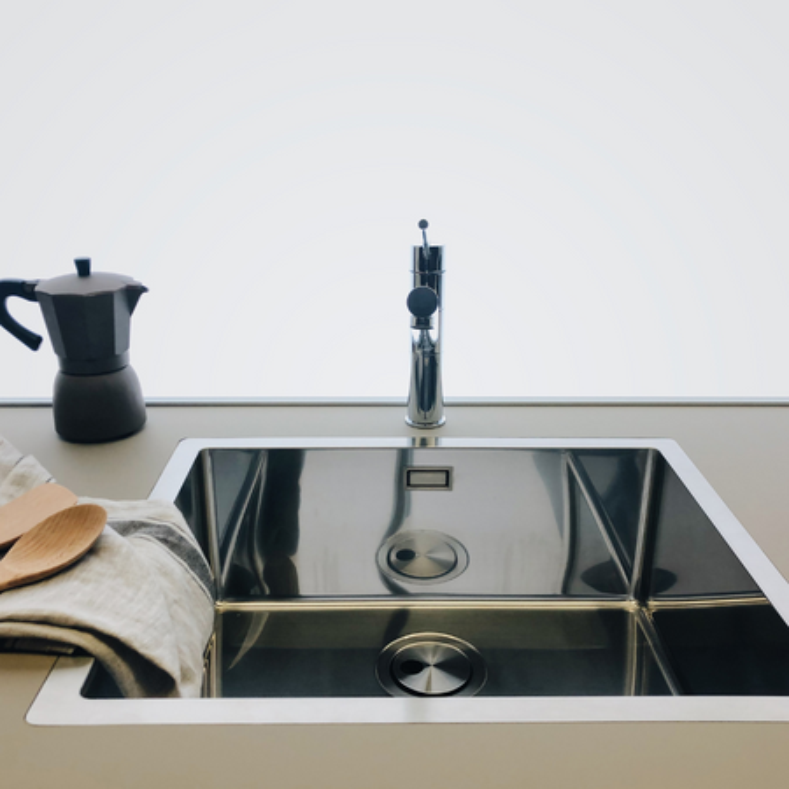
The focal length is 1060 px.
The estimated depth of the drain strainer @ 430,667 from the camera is 3.8 ft.
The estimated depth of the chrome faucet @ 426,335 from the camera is 4.2 ft.
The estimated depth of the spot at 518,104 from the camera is 4.9 ft.
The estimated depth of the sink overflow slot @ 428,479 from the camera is 4.2 ft.
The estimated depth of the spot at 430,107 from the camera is 4.9 ft.
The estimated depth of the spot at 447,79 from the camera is 4.9 ft.
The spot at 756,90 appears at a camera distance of 5.0 ft.
